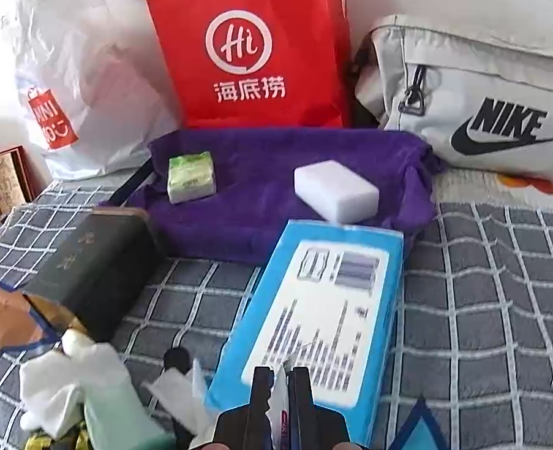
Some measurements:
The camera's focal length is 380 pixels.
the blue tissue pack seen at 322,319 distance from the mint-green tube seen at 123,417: 14.1 centimetres
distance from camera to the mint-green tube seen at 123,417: 20.3 centimetres
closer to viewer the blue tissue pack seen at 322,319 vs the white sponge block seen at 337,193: the blue tissue pack
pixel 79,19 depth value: 38.6 centimetres
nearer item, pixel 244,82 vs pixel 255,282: pixel 255,282
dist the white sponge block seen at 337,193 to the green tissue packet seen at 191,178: 17.1 centimetres
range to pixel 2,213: 87.1 centimetres
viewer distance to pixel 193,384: 23.7 centimetres
